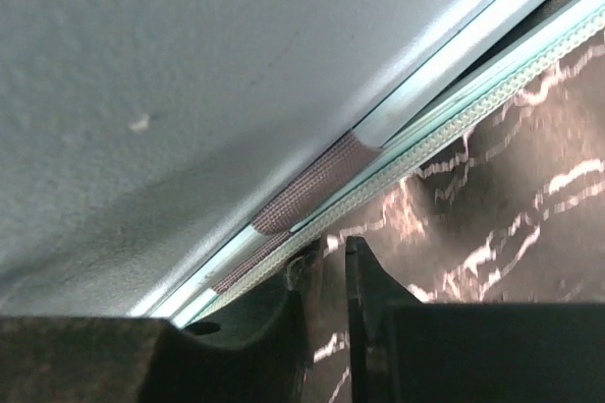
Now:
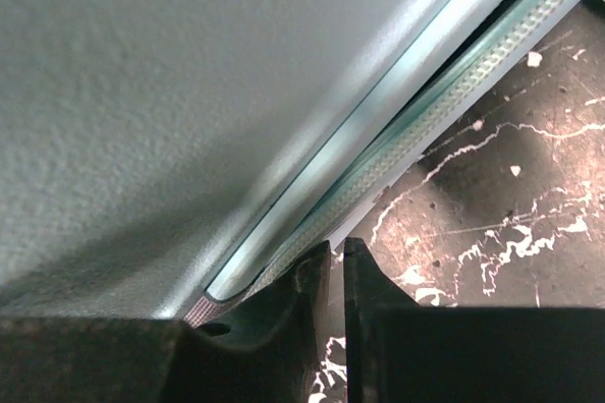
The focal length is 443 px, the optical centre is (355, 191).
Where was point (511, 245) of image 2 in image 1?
out of view
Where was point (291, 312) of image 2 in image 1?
on the gripper
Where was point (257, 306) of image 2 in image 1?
on the gripper
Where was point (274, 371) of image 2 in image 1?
on the gripper
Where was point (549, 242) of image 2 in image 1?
out of view
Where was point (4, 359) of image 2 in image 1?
on the gripper
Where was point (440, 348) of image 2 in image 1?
on the gripper
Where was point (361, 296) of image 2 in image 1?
on the gripper
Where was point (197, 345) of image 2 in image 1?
on the gripper
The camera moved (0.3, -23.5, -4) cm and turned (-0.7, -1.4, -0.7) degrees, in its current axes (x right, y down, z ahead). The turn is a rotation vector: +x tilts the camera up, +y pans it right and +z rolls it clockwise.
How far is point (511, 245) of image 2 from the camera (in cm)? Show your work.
In image 1: out of view, so can't triangulate
Depth by eye ≈ 20.6 cm
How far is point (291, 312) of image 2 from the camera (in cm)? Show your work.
In image 1: it moves with the camera, so can't triangulate
Depth by eye ≈ 8.5 cm
